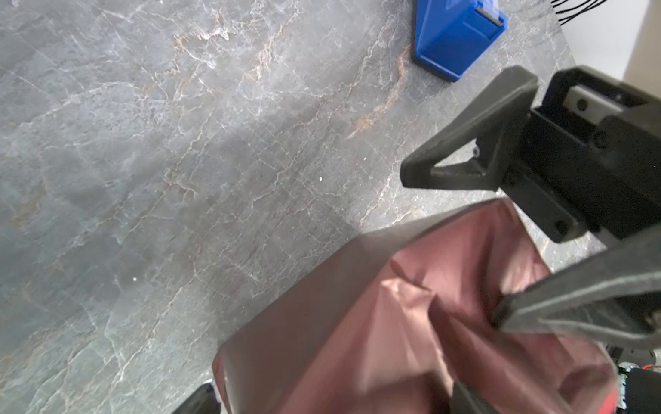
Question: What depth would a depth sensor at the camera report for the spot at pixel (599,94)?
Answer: 14.2 cm

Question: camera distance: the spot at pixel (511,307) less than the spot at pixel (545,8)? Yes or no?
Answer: Yes

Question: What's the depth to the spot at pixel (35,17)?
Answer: 17.5 cm

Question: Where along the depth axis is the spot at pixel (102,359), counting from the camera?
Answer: 15.5 cm

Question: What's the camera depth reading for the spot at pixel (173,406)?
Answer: 16.2 cm

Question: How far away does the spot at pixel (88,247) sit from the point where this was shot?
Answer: 16.2 cm

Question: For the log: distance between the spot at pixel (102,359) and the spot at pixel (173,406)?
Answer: 4.6 cm

